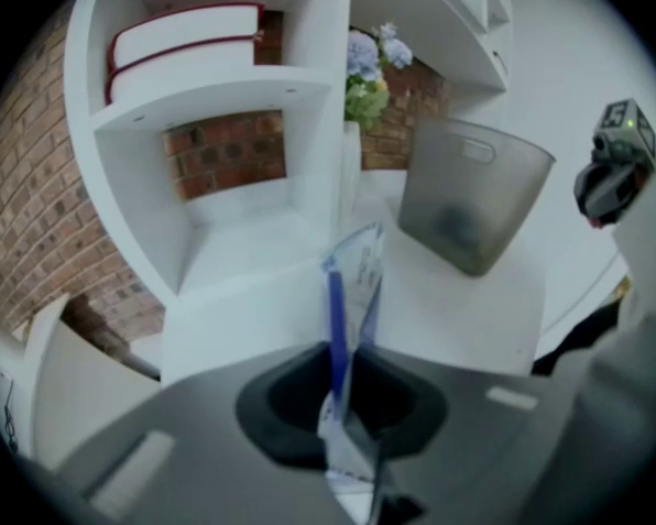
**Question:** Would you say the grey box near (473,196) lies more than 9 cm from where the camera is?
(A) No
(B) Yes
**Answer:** (B) Yes

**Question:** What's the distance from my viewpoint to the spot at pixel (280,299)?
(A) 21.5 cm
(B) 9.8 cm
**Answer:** (A) 21.5 cm

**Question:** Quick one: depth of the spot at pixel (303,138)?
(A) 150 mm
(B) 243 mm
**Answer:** (B) 243 mm

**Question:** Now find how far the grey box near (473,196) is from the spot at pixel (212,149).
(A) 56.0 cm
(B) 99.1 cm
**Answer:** (A) 56.0 cm

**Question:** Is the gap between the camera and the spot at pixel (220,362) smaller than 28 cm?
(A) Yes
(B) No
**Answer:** (A) Yes

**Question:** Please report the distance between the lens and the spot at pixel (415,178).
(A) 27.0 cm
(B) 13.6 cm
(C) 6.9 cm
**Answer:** (A) 27.0 cm

